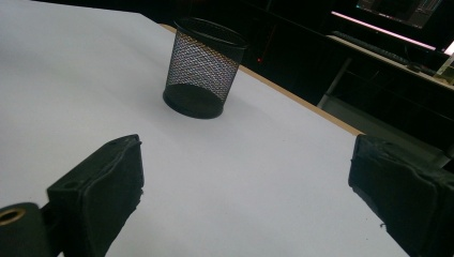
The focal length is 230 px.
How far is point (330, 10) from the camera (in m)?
1.388
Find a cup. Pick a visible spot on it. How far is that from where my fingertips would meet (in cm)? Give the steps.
Where the fingertips would meet: at (244, 146), depth: about 11.2 cm
Cup: at (210, 46), depth: about 24.2 cm
Forward = object depth - fingertip depth = 24.2 - 11.2 = 13.0 cm
Right of the fingertips: about -2.5 cm
Down from the fingertips: about -9.4 cm
Total distance = sqrt(forward^2 + right^2 + down^2) = sqrt(13.0^2 + (-2.5)^2 + (-9.4)^2) = 16.2 cm
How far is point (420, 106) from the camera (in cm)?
139.4
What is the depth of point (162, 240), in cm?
15.3
